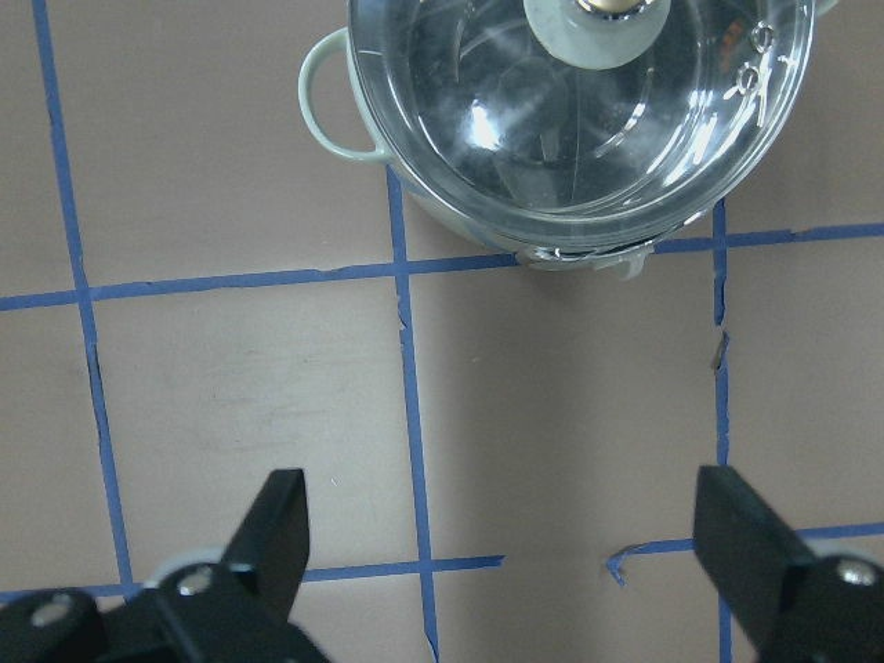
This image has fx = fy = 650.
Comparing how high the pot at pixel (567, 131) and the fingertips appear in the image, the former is higher.
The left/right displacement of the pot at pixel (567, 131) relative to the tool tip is 0.059 metres right.
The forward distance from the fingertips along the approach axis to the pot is 0.312 metres.
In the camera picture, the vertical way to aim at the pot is up.
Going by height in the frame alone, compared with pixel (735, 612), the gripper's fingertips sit higher.
